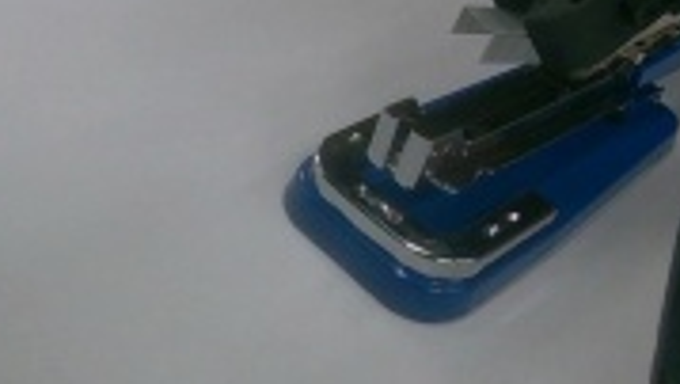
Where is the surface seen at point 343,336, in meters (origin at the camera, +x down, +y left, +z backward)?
(0.034, 0.000, -0.197)

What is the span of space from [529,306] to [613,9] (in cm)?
7.4

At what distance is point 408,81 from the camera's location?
284mm

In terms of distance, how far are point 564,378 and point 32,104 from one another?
16.0 centimetres

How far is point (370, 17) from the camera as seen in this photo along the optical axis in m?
0.311

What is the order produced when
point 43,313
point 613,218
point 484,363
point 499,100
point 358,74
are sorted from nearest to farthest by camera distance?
point 43,313 → point 484,363 → point 499,100 → point 613,218 → point 358,74

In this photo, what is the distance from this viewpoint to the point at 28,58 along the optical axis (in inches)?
9.71

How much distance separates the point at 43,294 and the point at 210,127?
7.9cm

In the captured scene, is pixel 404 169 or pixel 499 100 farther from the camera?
pixel 499 100

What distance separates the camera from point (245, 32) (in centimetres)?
28.5

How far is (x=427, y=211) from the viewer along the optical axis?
209 millimetres

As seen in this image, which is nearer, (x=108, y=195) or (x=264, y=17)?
(x=108, y=195)

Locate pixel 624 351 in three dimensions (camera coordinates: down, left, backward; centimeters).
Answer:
(3.9, -6.8, -21.5)

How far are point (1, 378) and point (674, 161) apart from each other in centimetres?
21.8

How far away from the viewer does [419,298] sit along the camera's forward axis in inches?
7.96

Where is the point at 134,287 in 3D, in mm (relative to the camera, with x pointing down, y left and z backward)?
(23, 49, -192)

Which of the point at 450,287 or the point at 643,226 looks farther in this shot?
the point at 643,226

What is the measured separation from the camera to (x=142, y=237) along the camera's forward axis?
204mm

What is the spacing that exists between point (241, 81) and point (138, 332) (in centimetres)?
10.6

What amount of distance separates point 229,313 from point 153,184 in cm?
4.7

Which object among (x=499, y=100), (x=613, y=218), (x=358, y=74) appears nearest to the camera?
(x=499, y=100)

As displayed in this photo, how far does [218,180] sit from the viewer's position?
0.743 feet

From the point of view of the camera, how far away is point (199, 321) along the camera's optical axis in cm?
18.9
